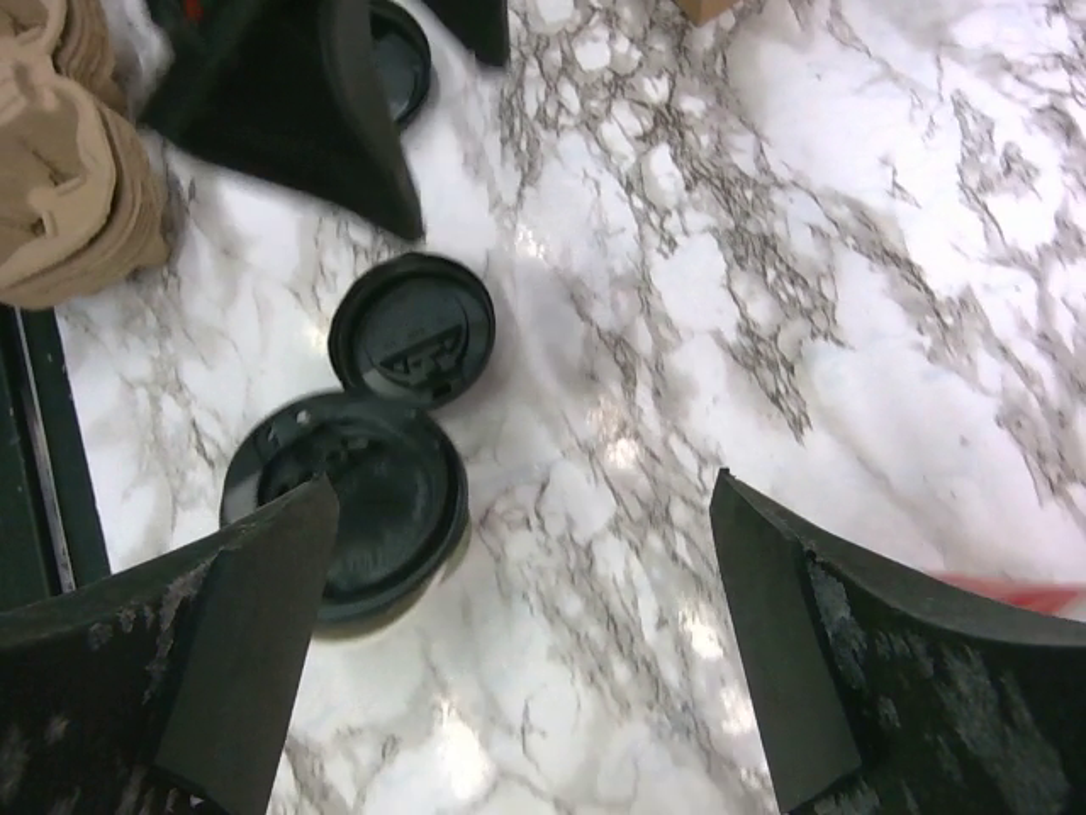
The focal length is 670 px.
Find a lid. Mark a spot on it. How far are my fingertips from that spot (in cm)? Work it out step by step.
Where the fingertips would meet: at (520, 499), depth: about 14.9 cm
Lid: at (413, 326), depth: about 36.9 cm
Ahead = object depth - fingertip depth = 36.9 - 14.9 = 22.0 cm
Right of the fingertips: about -6.8 cm
Down from the fingertips: about -6.6 cm
Distance = sqrt(ahead^2 + right^2 + down^2) = sqrt(22.0^2 + (-6.8)^2 + (-6.6)^2) = 24.0 cm
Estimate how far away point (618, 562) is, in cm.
34.3
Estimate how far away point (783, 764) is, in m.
0.108
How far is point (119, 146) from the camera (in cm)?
34.1
